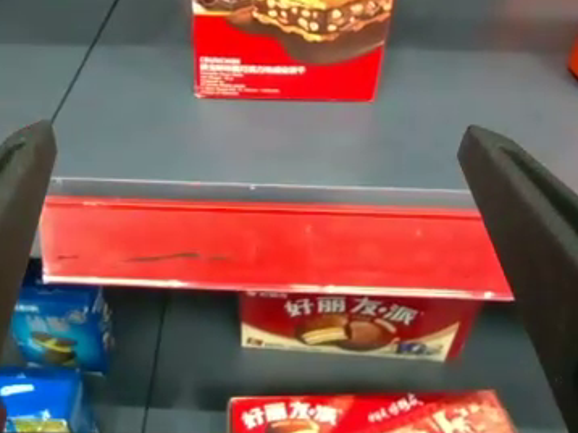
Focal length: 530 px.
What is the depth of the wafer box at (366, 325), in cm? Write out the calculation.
Physical span ≈ 24.9 cm
Opposite edges: (241, 319), (469, 331)
Apparent span = sqrt((469 - 241)^2 + (331 - 319)^2) = 228 px
Distance = focal length * physical span / apparent span = 530 * 24.9 / 228 = 57.9 cm
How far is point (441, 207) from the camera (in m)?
0.23
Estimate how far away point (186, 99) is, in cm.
29.0
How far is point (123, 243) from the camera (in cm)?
23.3
